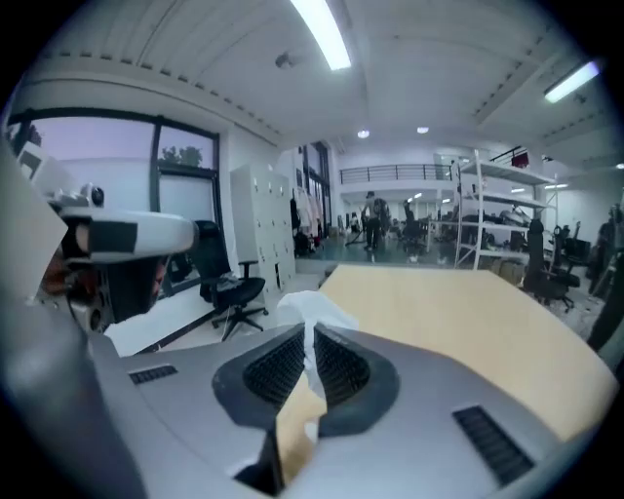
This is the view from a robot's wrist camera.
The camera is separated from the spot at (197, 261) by 1.13 m.
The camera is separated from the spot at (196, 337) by 1.22 m.
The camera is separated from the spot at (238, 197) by 1.71 m.
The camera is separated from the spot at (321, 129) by 2.17 m.
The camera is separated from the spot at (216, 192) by 1.80 m.
